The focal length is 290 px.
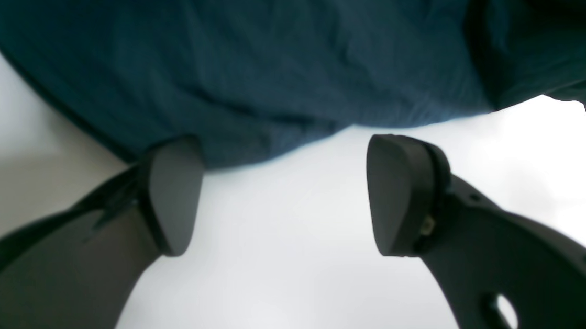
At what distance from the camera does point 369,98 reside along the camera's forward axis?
0.209 metres

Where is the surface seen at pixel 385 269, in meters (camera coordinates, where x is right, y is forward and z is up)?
(0.063, 0.193, -0.072)

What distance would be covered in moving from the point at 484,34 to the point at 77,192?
376 millimetres

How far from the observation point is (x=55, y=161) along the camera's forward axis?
0.373 feet

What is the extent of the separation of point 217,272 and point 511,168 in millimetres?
361

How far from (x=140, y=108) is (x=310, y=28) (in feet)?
0.388

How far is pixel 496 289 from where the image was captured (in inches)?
2.43

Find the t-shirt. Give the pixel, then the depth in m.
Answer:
(266, 57), 0.169 m

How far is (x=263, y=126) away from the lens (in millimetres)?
155

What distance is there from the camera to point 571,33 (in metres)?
0.249

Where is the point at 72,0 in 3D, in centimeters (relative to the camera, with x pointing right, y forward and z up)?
(-9.7, 12.4, 7.2)

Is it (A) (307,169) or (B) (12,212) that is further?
(A) (307,169)

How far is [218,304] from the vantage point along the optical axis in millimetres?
136

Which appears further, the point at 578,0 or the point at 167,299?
the point at 578,0

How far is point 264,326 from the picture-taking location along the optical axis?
0.145 meters

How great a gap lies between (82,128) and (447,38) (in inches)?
12.27

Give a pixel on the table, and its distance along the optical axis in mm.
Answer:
(276, 292), 151 mm

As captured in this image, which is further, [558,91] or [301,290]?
[558,91]

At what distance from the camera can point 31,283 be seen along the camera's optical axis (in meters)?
0.050
